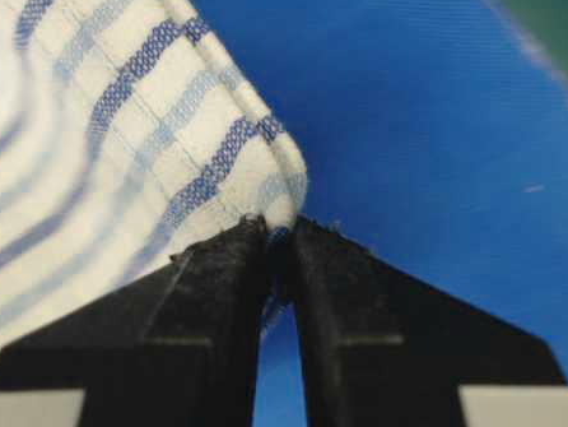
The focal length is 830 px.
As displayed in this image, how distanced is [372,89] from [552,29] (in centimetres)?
6.1

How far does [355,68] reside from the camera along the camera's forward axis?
9.96 inches

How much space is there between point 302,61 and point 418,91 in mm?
36

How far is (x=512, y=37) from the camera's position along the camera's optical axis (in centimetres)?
25.7

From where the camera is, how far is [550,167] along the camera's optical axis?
24.8 centimetres

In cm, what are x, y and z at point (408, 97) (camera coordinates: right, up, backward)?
(3.8, 3.5, -25.1)

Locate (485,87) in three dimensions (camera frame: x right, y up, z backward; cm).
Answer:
(6.2, 3.9, -25.3)

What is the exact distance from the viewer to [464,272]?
0.793 ft

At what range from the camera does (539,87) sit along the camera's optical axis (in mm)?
253

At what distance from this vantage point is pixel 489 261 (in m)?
0.242

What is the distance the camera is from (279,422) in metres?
0.233

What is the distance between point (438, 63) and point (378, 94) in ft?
0.070

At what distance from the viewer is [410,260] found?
242 millimetres

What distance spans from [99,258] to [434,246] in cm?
9.6

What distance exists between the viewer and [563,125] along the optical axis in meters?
0.251

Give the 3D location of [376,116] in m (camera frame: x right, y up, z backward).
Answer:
(0.028, 0.029, -0.250)

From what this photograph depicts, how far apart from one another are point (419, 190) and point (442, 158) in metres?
0.012

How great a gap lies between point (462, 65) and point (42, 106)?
125 mm
